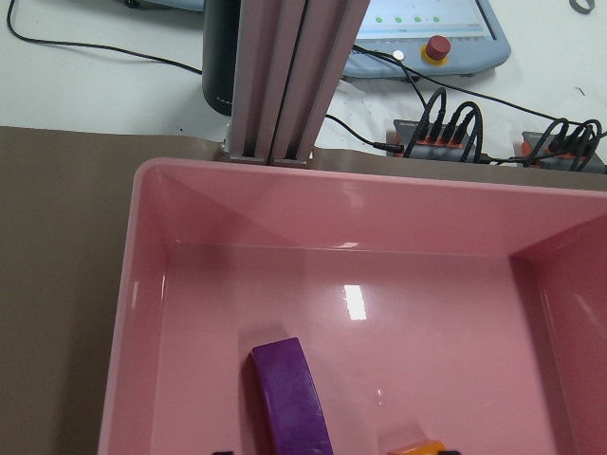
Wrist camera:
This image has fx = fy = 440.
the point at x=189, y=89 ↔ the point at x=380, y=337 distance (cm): 35.8
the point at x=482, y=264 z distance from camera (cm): 36.7
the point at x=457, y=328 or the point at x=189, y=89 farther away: point at x=189, y=89
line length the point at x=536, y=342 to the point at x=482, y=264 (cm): 7.2
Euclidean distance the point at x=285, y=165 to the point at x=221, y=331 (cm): 13.3
